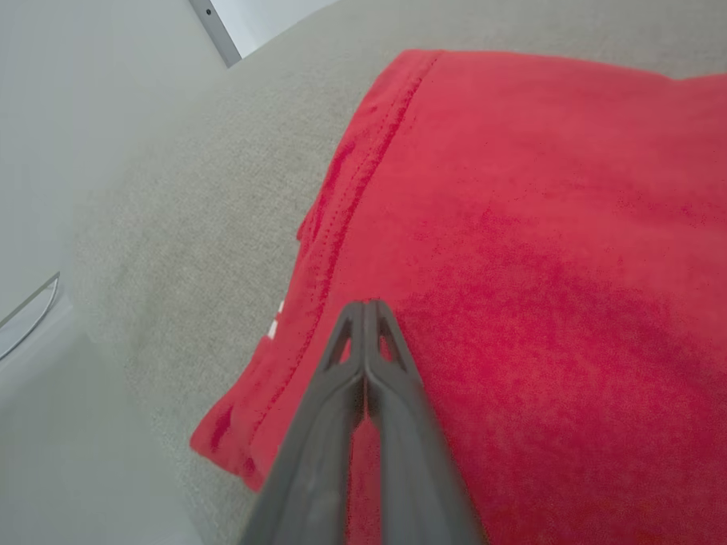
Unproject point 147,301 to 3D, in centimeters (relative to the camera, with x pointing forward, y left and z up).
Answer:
(23.6, 12.7, -1.7)

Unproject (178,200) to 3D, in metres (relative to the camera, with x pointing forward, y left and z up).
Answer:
(0.294, 0.133, 0.052)

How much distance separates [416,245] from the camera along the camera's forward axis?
11.9cm

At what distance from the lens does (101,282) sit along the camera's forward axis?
0.934ft

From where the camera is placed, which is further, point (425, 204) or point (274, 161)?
point (274, 161)

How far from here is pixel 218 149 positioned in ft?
1.033

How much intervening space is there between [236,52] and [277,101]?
79.6 centimetres

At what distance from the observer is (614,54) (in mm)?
171

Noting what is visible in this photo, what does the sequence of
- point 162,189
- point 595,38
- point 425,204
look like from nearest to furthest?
point 425,204, point 595,38, point 162,189

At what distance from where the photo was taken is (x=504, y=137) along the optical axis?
0.127m

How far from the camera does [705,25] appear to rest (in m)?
0.161

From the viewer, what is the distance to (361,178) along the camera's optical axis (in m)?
0.140

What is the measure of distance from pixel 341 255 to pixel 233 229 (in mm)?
120

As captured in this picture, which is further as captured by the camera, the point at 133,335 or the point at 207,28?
the point at 207,28

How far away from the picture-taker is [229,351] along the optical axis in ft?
0.578

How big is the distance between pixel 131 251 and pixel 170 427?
0.162 m

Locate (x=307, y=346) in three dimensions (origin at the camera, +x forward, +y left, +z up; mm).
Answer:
(125, 18, -24)

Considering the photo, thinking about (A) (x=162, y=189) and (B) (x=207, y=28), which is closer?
(A) (x=162, y=189)

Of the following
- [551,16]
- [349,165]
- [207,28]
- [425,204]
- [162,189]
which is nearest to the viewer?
[425,204]

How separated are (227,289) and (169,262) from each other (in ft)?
0.229

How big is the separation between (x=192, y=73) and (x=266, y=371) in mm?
931

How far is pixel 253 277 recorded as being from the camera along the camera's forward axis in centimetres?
19.5
